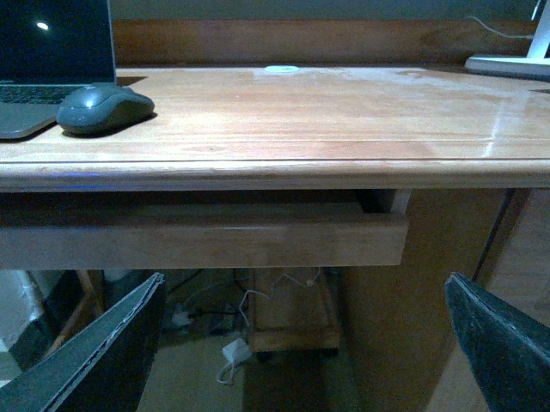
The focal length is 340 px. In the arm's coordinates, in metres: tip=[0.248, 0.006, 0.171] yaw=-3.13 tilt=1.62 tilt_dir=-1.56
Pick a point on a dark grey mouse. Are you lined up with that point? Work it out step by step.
Dark grey mouse: at (104, 107)
Where the gripper would land if lowered vertically: (300, 365)
Error right in the picture ≈ -0.165 m
Error up in the picture ≈ 0.241 m
Picture right, in the arm's axes = (cos(yaw), sin(yaw)) = (cos(-3.13), sin(-3.13)) = (-1.000, -0.012)
Picture up, in the arm's axes = (-sin(yaw), cos(yaw)) = (0.012, -1.000)
Move = error right × picture right + error up × picture up = -0.165 × (-1.000, -0.012) + 0.241 × (0.012, -1.000) = (0.168, -0.239) m
Goal = tip + move = (0.248, 0.006) + (0.168, -0.239) = (0.416, -0.233) m
Length of the move = √(0.168² + (-0.239)²) = 0.292 m
Lined up (within 0.02 m)? 0.292 ≥ 0.02, so no
